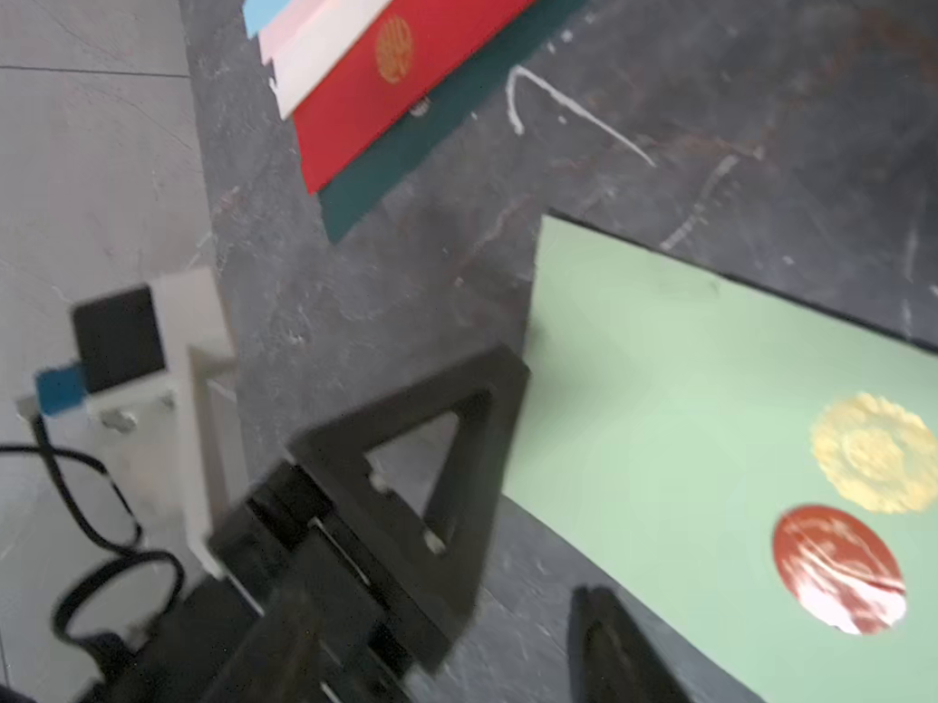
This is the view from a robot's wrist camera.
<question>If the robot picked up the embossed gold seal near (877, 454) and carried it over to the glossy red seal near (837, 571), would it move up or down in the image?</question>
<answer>down</answer>
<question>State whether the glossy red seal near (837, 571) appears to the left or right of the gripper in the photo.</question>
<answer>right</answer>
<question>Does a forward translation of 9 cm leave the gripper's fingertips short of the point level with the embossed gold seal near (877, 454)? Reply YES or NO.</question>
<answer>NO</answer>
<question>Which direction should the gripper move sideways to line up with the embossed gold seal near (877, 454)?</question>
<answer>right</answer>
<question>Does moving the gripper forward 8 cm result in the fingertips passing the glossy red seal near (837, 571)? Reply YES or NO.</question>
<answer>YES</answer>
